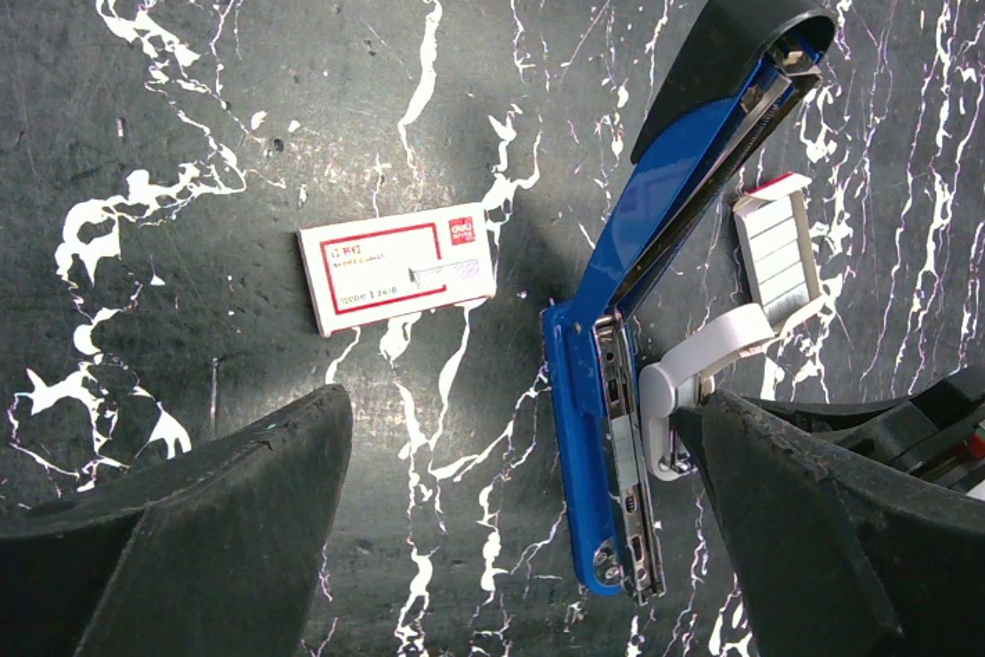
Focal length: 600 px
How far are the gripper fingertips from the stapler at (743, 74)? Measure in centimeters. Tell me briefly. About 10 cm straight-line.
